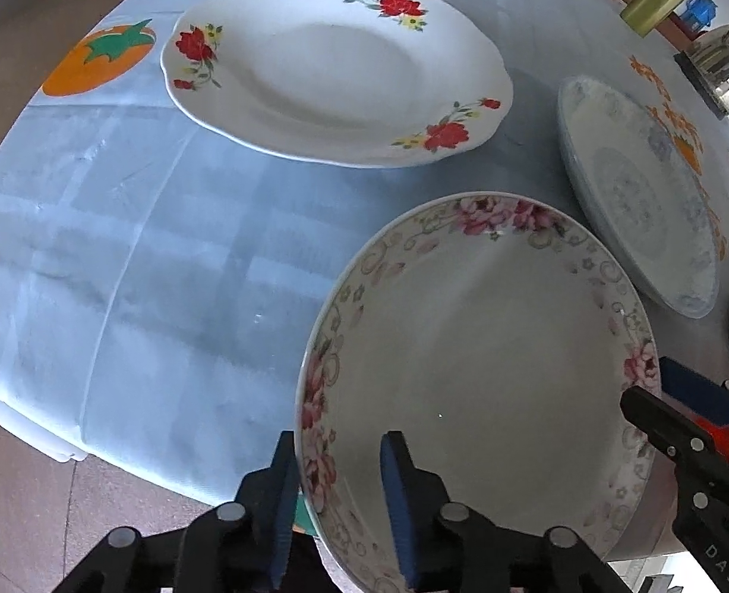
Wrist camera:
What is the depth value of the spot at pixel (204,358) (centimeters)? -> 12.9 cm
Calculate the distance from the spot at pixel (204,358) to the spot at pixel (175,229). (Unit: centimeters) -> 5.7 cm
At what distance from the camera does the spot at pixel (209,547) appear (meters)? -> 0.054 m
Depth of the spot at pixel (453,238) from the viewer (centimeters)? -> 14.3 cm
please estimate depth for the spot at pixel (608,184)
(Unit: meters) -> 0.193 m
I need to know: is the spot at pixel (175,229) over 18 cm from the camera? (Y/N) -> N
